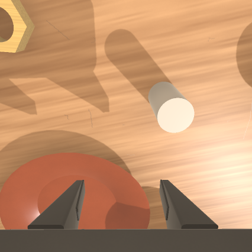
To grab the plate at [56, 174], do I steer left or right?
left

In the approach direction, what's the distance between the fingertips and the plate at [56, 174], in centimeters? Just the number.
4.5

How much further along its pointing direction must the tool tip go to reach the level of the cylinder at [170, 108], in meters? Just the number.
0.009

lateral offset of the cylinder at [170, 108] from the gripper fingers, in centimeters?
2.9 to the right

